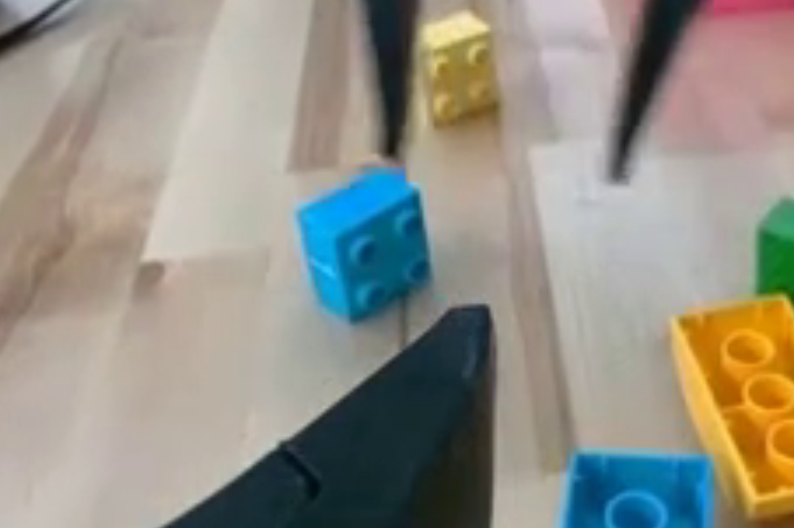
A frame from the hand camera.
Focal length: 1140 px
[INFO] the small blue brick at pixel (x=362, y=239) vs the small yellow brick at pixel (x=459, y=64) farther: The small yellow brick.
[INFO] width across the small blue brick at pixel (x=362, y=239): 4cm.
